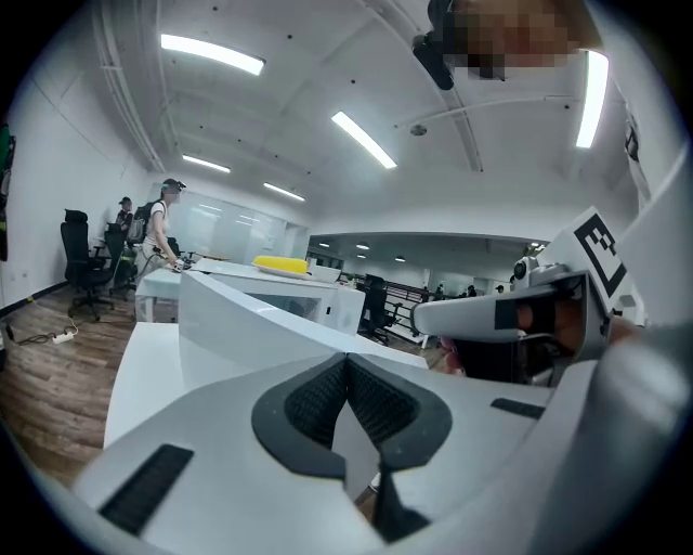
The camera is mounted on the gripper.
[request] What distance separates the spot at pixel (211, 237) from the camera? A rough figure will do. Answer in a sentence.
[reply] The spot at pixel (211, 237) is at a depth of 3.89 meters.
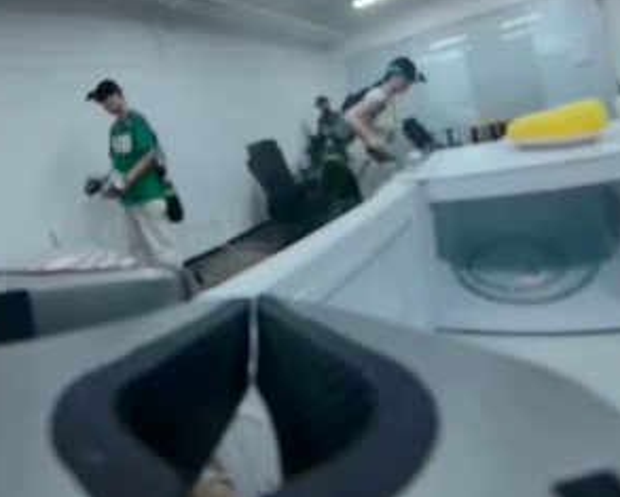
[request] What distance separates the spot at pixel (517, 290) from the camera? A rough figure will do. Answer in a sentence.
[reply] The spot at pixel (517, 290) is at a depth of 0.50 meters.
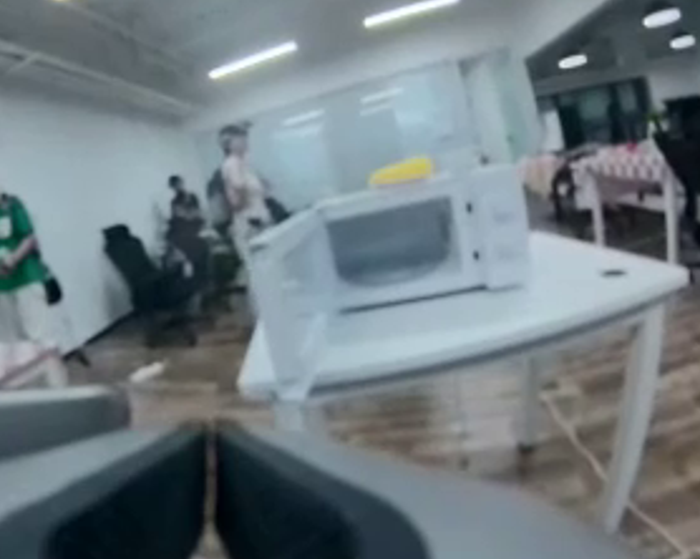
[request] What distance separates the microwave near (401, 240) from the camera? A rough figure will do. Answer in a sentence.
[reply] The microwave near (401, 240) is at a depth of 1.10 meters.
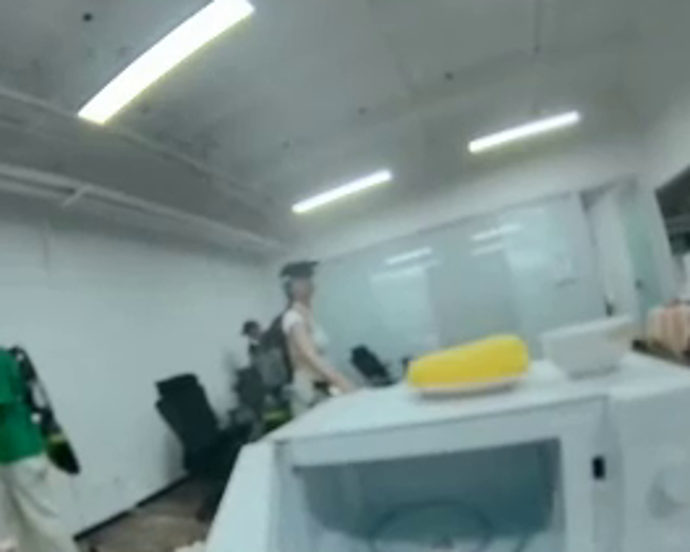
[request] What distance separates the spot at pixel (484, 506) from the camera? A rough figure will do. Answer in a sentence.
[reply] The spot at pixel (484, 506) is at a depth of 0.53 meters.
